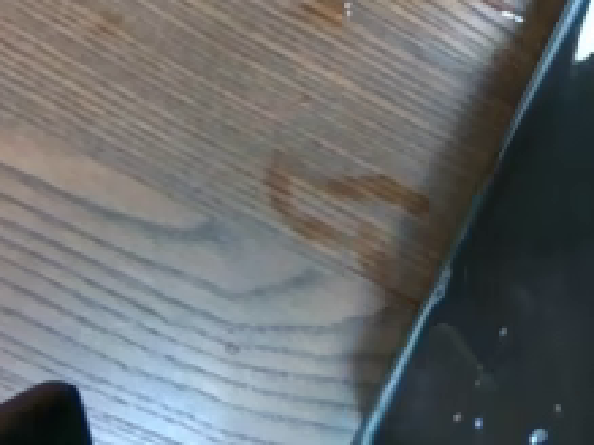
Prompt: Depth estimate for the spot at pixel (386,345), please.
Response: 0.322 m

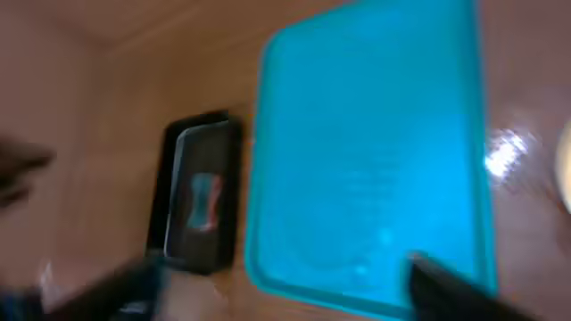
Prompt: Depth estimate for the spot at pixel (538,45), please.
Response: 0.294 m

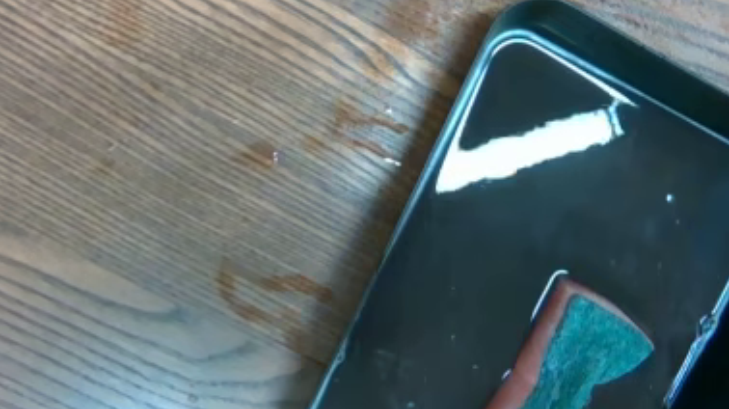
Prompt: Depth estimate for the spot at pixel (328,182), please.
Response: 0.302 m

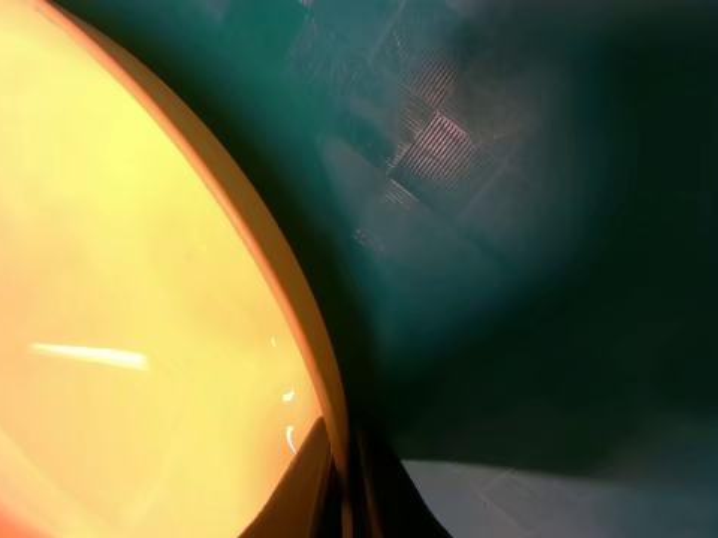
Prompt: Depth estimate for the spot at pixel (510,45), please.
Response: 0.067 m

